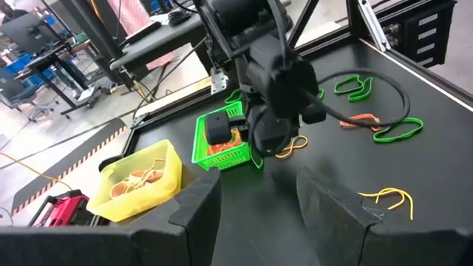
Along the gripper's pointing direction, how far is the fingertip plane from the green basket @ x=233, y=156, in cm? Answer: approx. 32.7 cm
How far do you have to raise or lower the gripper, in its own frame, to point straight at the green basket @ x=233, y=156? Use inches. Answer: down 5.6 in
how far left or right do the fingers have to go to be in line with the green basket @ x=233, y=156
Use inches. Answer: left 0.8 in
